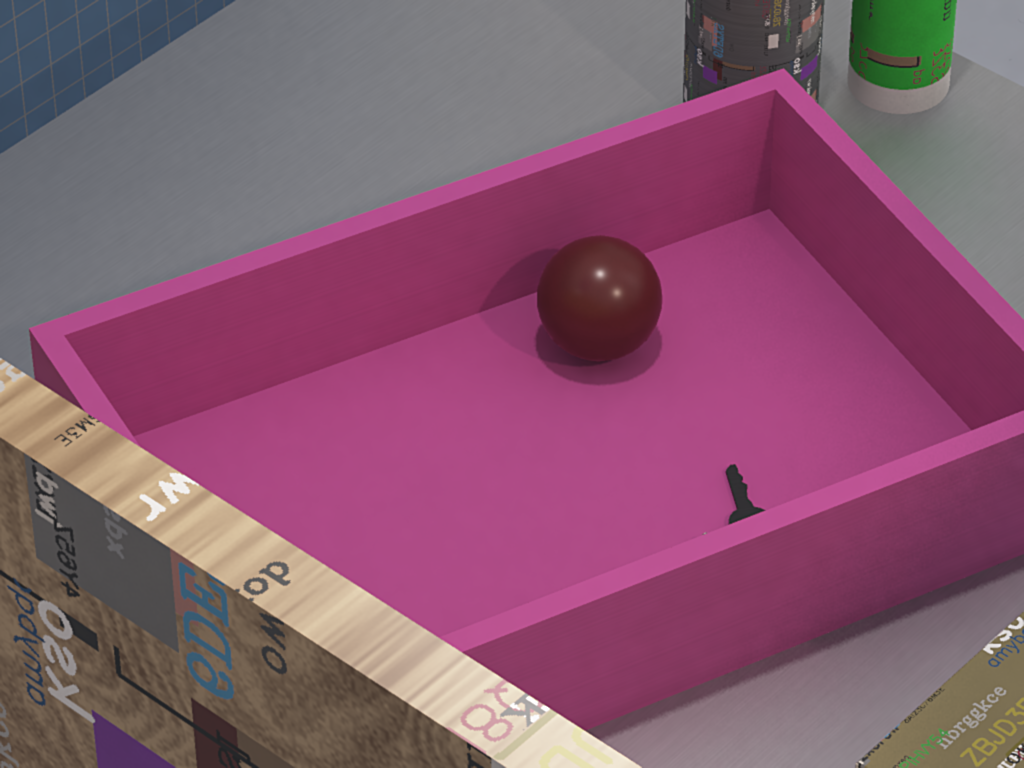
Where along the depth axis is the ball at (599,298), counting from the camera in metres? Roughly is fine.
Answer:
about 1.8m
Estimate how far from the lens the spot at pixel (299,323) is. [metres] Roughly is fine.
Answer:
about 1.8m
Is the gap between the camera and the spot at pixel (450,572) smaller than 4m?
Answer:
yes
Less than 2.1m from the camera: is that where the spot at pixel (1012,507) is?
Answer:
yes
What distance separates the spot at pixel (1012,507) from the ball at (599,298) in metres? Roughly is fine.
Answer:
about 0.2m
